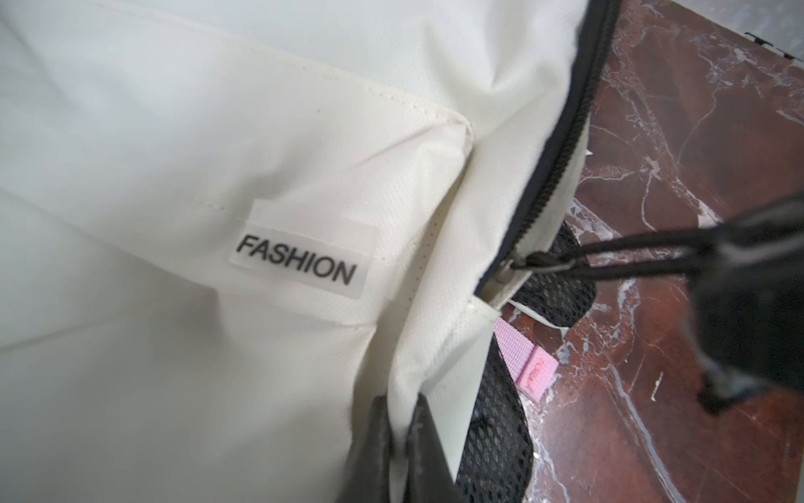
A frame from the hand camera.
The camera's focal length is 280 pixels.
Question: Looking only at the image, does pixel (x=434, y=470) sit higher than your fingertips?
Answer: No

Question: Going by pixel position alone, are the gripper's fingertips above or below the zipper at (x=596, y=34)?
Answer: Below

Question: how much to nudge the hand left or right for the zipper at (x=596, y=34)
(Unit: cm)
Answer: Right by 5.6cm

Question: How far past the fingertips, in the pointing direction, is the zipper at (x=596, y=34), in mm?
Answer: 36mm

